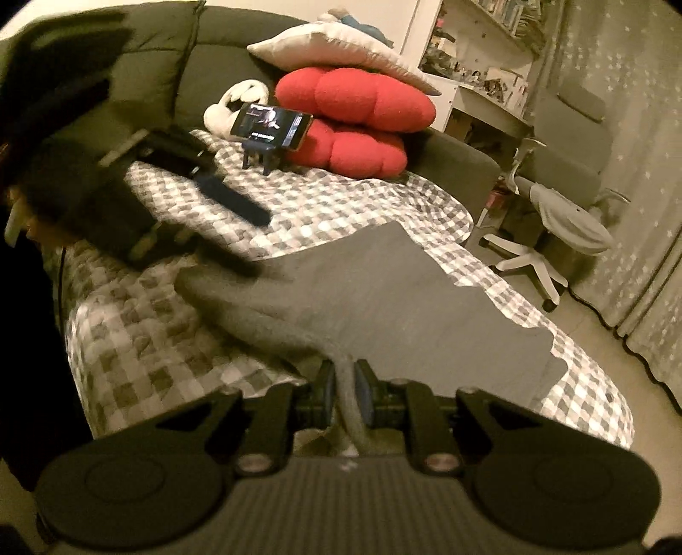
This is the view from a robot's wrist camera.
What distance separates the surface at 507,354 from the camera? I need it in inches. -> 10.8 inches
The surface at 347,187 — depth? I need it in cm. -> 56.7 centimeters
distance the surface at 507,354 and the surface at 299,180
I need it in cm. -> 44.1 centimeters
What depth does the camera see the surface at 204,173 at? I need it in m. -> 0.188 meters
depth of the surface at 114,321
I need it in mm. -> 210 millimeters
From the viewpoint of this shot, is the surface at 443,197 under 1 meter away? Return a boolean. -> true
